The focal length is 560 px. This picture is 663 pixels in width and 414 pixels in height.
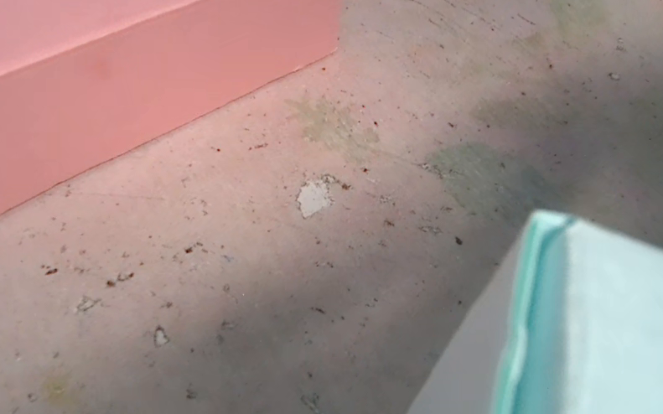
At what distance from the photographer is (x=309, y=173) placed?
18.8 centimetres

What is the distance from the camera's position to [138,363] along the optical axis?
14.7cm

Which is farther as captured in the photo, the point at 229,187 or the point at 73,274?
the point at 229,187

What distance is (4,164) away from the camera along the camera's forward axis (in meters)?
0.15

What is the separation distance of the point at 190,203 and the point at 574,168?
0.452ft

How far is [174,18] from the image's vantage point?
0.529 ft

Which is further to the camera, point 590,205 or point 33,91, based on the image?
point 590,205

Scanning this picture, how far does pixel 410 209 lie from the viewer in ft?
0.61

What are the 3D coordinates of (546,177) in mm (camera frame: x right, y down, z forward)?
(79, -9, 201)

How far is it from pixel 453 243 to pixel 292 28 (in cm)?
8.8

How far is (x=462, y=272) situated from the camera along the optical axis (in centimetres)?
17.5

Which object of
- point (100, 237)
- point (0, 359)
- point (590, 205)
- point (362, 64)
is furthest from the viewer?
point (362, 64)

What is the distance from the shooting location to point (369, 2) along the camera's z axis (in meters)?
0.24

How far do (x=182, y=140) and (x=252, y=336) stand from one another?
0.225 feet

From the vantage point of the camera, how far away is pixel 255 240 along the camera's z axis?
17.2cm

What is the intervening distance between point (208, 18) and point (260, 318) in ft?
0.27

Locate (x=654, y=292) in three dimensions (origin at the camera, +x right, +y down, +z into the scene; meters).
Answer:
(0.034, 0.009, 0.058)

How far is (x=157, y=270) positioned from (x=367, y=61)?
4.37 inches

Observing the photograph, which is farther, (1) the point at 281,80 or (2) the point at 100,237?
(1) the point at 281,80

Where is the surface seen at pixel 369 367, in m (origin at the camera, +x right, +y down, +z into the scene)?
(0.011, 0.042, 0.154)

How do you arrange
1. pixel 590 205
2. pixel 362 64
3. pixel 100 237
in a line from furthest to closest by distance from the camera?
pixel 362 64 > pixel 590 205 > pixel 100 237

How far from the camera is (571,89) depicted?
0.23 meters

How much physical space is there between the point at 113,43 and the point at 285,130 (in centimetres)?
6.2
